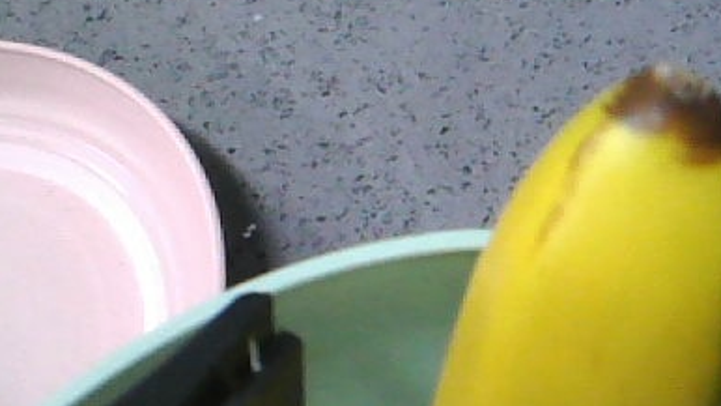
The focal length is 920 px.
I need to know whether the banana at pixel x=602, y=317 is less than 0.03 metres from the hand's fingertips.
yep
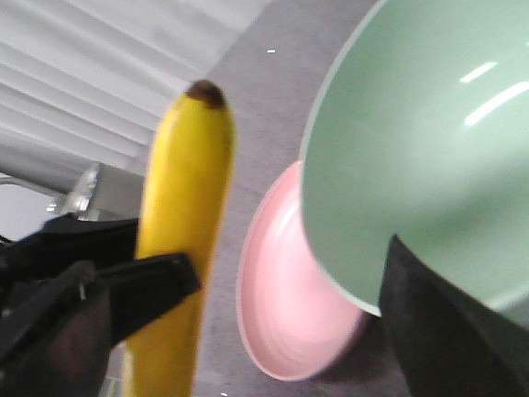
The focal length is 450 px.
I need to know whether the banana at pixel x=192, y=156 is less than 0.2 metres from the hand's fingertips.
yep
